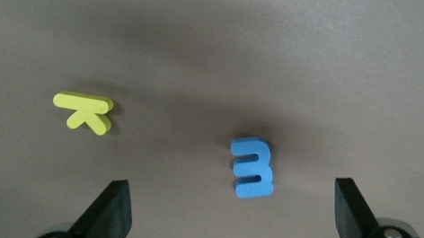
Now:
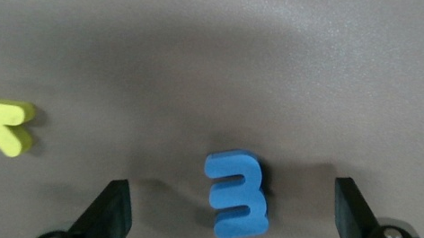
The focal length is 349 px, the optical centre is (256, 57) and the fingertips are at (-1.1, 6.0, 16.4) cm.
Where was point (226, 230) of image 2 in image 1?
[244, 191]
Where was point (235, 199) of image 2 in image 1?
[251, 171]
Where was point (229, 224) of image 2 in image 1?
[246, 187]
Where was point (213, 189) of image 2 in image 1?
[235, 163]
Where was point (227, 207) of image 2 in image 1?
[245, 175]
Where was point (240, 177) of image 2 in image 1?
[255, 156]
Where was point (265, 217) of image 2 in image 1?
[271, 184]
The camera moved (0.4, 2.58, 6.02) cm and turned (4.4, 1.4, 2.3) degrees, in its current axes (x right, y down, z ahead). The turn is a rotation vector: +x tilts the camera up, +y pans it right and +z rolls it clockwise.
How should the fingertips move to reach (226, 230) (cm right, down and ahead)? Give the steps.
Match in image 1: (244, 191)
Lens distortion: small
With the camera's turn undone = (244, 191) rotated by (-4.4, -1.4, -2.3) degrees = (241, 223)
Disparity in x = 241 - 226 = 15 px
Pixels from centre = 241 - 256 = -15 px
Depth = (focal length * move right - pixels from centre * move ahead) / disparity = (349 * 0.4 - (-15) * 6.02) / 15 = (139.6 - (-90.3)) / 15 = 229.9 / 15 = 15.3 cm
Right of the camera = (x - centre x) * depth / focal length = (226 - 256) * 15.3 / 349 = -1.3 cm
Down from the camera = (y - centre y) * depth / focal length = (230 - 57) * 15.3 / 349 = 7.6 cm
From the fingertips = (right, down, depth) - fingertips = (-1.3, 7.6, 15.3) - (-1.1, 6.0, 16.4) = (-0.2, 1.6, -1.1) cm
Is that point where the fingertips would close? maybe
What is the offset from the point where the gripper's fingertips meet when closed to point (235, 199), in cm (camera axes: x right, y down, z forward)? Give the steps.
Match in image 1: (251, 171)
Lens distortion: small, but the parallax is too slight for a reliable depth
Depth ≈ 14.9 cm
Right of the camera = (x - centre x) * depth / focal length = (235 - 256) * 14.9 / 349 = -0.9 cm
Down from the camera = (y - centre y) * depth / focal length = (199 - 57) * 14.9 / 349 = 6.1 cm
From the fingertips = (right, down, depth) - fingertips = (-0.9, 6.1, 14.9) - (-1.1, 6.0, 16.4) = (0.2, 0.1, -1.5) cm
Is that point where the fingertips would close? yes
